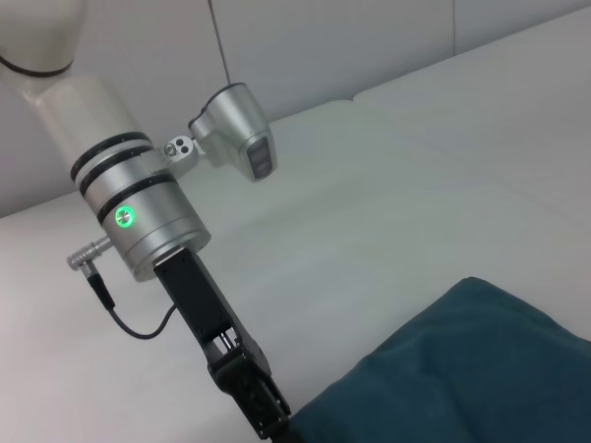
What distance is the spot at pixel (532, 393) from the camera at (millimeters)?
407 millimeters

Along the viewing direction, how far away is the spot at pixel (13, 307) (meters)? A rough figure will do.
0.61 meters

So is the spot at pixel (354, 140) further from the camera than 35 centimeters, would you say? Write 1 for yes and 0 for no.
1

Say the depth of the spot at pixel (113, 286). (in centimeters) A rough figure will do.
61 centimeters

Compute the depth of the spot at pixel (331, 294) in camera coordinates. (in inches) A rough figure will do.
21 inches

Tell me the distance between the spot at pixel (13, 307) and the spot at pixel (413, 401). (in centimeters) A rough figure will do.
41 centimeters

